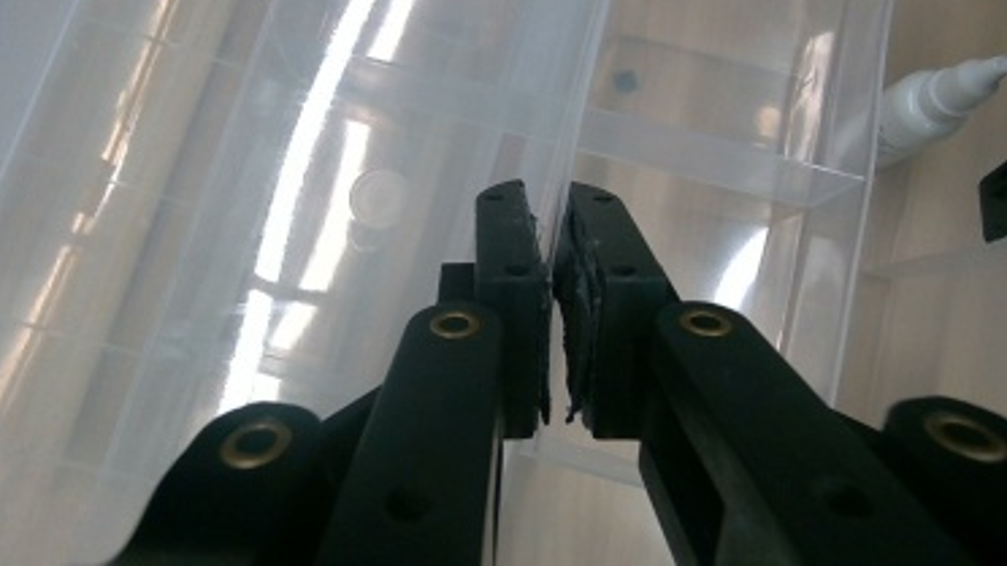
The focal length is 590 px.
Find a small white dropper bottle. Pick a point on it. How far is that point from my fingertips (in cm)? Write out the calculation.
Where the fingertips would meet: at (526, 215), depth ≈ 10.8 cm
Small white dropper bottle: at (929, 101), depth ≈ 23.3 cm
Forward = object depth - fingertip depth = 23.3 - 10.8 = 12.5 cm
Right of the fingertips ≈ 16.7 cm
Down from the fingertips ≈ -5.1 cm
Straight-line distance = sqrt(forward^2 + right^2 + down^2) = sqrt(12.5^2 + 16.7^2 + (-5.1)^2) = 21.5 cm
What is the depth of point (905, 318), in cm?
28.0
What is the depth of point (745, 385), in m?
0.062
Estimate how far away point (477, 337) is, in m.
0.073
